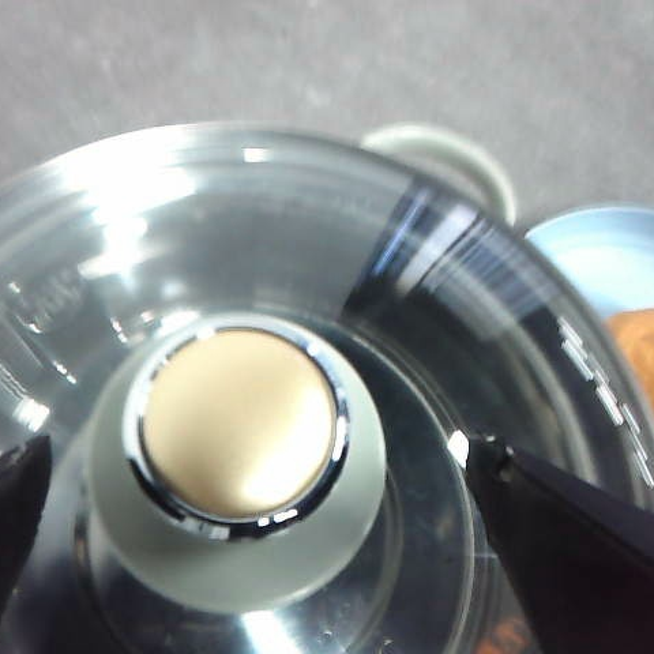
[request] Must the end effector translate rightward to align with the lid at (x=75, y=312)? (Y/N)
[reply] N
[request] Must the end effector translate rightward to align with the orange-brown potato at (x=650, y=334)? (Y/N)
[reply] Y
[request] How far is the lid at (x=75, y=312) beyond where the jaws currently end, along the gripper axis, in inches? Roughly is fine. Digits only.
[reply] 4
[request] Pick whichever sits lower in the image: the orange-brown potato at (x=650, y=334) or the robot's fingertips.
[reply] the robot's fingertips
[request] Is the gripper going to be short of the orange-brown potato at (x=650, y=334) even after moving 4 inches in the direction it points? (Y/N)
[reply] Y
